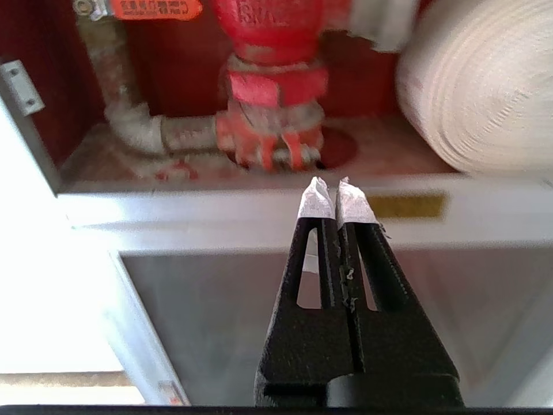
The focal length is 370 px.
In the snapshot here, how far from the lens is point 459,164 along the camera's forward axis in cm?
32.7

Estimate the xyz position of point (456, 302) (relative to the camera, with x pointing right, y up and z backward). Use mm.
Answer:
(211, -112, -419)

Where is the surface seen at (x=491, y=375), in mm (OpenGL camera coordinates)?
(329, -258, -542)

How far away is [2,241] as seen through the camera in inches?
27.24

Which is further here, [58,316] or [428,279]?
[58,316]

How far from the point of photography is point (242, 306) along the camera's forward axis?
1.449 ft

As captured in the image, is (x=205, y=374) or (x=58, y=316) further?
(x=58, y=316)

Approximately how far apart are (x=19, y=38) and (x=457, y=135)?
1.214ft

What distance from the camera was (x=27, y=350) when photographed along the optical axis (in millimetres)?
949

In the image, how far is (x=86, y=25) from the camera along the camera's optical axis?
1.024ft

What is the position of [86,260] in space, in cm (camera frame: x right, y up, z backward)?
(-19.6, -5.4, -39.3)

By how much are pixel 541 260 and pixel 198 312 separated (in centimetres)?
38.7

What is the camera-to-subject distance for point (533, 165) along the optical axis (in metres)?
0.33

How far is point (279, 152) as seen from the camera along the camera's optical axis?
344 millimetres

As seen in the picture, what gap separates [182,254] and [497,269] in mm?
331

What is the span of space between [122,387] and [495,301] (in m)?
0.96

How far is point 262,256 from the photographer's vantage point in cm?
38.1

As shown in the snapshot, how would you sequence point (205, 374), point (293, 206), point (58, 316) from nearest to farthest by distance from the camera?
point (293, 206) → point (205, 374) → point (58, 316)

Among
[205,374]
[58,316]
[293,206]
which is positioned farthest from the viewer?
[58,316]

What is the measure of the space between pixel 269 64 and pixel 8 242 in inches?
25.18

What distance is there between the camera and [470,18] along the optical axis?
265mm

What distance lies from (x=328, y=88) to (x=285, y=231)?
0.18 m

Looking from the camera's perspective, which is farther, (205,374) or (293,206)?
(205,374)
